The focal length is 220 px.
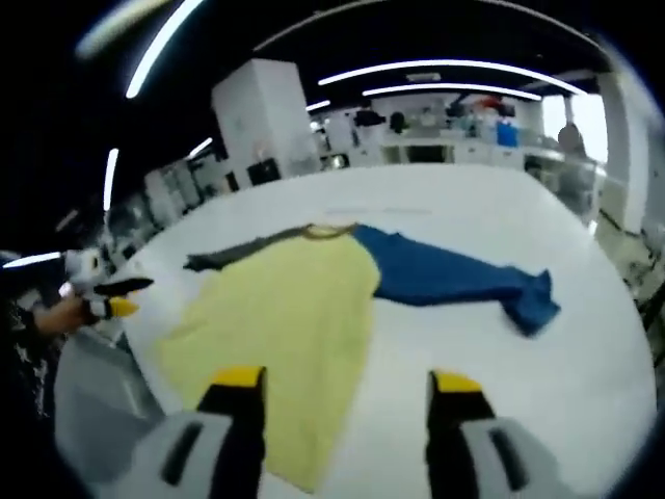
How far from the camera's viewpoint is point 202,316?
32.1cm

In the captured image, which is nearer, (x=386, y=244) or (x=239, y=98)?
(x=386, y=244)

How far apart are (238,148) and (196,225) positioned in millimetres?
2412

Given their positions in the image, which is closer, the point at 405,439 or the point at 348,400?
the point at 405,439

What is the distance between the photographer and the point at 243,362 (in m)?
0.232

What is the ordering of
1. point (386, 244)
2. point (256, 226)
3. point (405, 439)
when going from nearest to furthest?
point (405, 439)
point (386, 244)
point (256, 226)

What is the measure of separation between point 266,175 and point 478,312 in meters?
2.873

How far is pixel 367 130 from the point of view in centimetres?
214.2

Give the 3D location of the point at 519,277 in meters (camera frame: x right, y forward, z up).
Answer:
(0.245, 0.228, -0.010)

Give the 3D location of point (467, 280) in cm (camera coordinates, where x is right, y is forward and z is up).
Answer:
(16.6, 25.6, -1.4)

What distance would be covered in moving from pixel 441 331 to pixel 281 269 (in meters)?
0.282

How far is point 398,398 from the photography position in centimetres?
16.8

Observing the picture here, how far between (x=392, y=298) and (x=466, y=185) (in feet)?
1.783

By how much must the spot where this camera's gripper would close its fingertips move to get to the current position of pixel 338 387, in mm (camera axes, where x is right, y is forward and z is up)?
(-14, 60, -57)

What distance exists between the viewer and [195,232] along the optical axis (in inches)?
33.20

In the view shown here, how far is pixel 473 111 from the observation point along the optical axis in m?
3.892

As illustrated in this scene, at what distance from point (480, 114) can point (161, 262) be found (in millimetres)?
6773

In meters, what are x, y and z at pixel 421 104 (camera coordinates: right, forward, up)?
(2.265, 4.588, 4.681)

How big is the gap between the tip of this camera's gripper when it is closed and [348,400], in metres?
0.080

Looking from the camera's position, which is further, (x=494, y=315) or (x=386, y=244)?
(x=386, y=244)

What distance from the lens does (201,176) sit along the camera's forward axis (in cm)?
492.0

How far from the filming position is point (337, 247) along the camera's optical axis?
400 millimetres

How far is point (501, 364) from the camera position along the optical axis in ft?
0.522

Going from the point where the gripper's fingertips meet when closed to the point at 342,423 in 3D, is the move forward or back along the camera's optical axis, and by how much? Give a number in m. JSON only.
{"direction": "forward", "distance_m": 0.029}

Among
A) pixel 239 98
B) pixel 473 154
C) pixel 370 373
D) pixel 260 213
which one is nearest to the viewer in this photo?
pixel 370 373

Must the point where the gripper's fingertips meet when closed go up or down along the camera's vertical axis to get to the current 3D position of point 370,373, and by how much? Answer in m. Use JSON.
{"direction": "down", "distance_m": 0.047}

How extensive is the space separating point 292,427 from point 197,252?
0.649 meters
